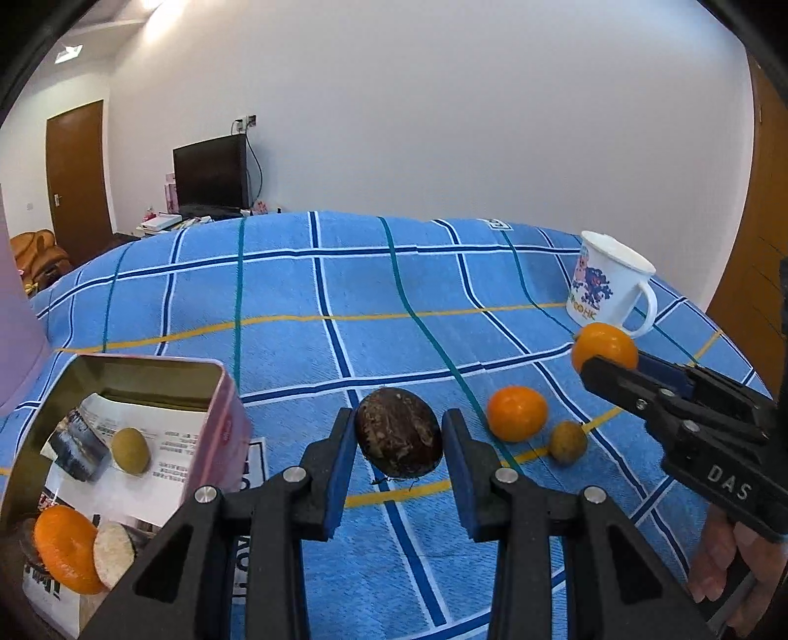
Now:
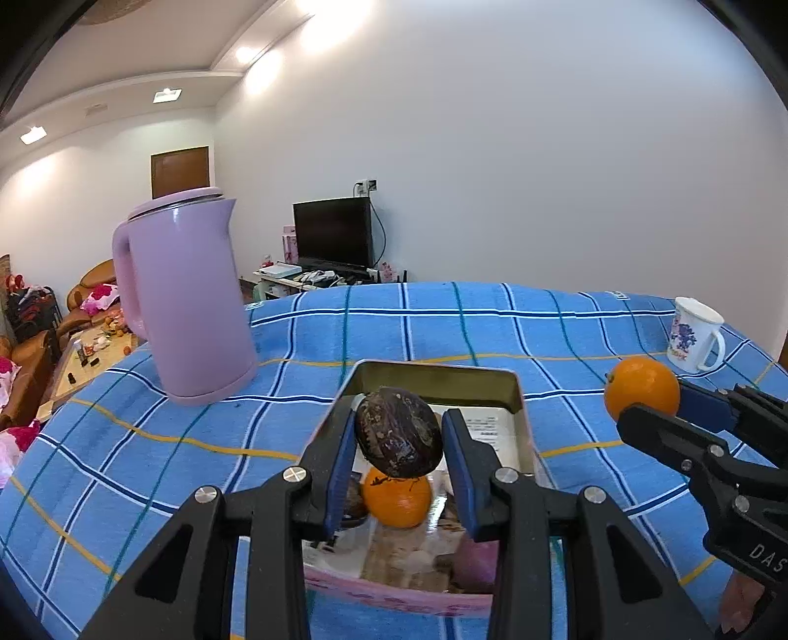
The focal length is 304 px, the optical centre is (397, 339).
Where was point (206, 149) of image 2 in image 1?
[101, 103]
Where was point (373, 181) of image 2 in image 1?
[253, 116]
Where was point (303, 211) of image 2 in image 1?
[181, 155]
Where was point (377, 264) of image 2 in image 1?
[253, 204]
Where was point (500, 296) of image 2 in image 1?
[301, 230]
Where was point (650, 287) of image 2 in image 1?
[555, 225]
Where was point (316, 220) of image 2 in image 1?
[194, 164]
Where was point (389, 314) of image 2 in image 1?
[155, 273]
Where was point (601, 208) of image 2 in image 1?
[502, 140]
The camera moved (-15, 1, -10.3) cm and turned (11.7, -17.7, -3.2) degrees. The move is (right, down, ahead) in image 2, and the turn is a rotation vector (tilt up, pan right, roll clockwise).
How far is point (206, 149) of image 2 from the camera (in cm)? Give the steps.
In image 1: (101, 103)
Lens distortion: too large to triangulate
Estimated depth ≈ 296.7 cm
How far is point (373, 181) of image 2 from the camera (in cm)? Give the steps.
In image 1: (253, 116)
Lens distortion: too large to triangulate
Estimated depth ≈ 171.8 cm
